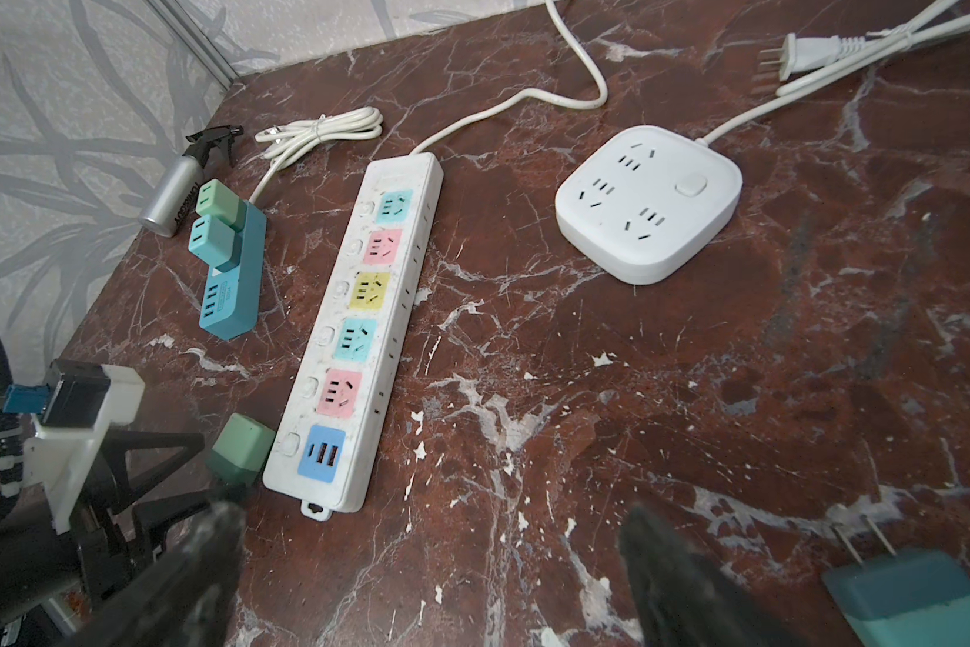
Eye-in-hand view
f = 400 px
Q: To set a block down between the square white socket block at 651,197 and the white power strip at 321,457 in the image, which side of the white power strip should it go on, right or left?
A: right
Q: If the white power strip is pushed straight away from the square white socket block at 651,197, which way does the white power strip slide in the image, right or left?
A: left
